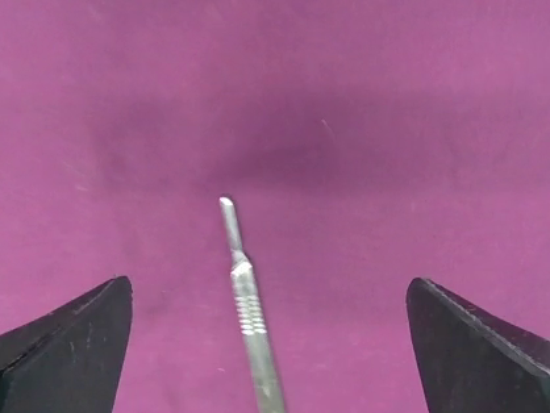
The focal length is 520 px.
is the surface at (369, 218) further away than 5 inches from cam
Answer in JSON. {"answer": true}
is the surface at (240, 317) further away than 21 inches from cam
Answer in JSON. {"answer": false}
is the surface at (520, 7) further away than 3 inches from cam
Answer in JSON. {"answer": true}
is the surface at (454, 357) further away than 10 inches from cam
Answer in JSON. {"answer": false}
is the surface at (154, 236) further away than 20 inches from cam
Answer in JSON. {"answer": false}
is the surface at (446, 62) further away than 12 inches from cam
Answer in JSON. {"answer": false}
